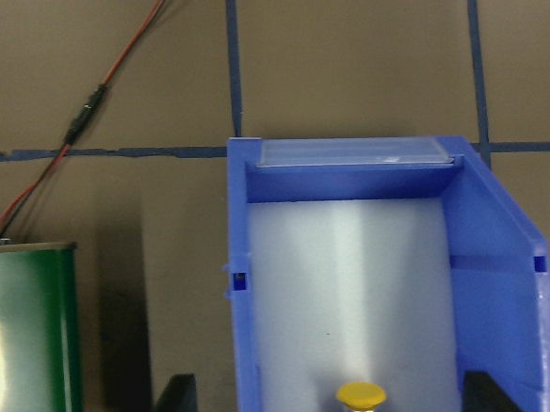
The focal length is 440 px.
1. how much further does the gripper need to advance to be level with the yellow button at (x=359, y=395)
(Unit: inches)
6.9 in forward.
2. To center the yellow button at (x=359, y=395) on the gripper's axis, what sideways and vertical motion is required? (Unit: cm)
Go 3.8 cm right and 9.6 cm down.
